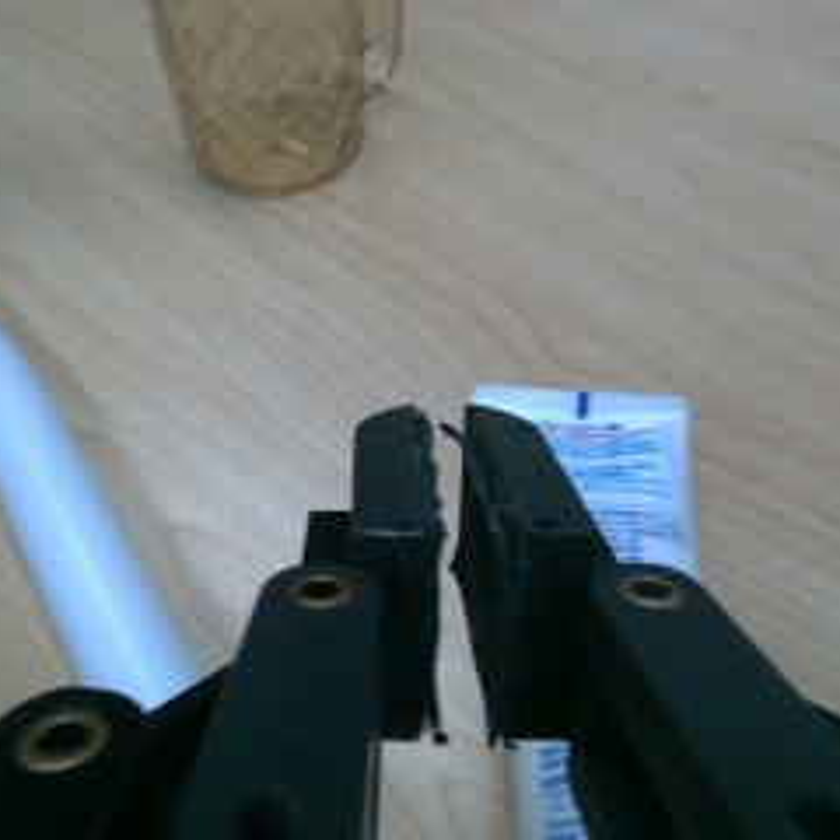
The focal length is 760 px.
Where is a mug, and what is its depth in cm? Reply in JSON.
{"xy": [267, 89], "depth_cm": 25.8}
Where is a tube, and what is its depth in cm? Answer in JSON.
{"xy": [614, 474], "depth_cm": 19.3}
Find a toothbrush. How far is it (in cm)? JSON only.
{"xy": [19, 456], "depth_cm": 20.4}
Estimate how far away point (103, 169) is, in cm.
31.2
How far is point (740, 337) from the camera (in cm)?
24.2
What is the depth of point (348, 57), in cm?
26.9
